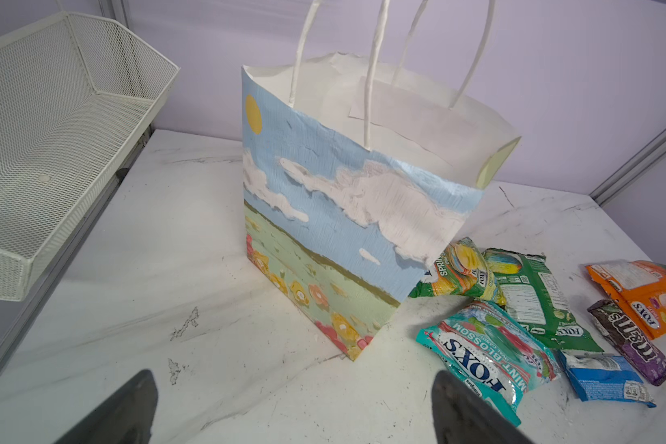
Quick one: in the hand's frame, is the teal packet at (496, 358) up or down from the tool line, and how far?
Down 8 in.

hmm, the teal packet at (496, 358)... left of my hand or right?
Right.

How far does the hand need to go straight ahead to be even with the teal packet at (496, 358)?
Around 7 in.

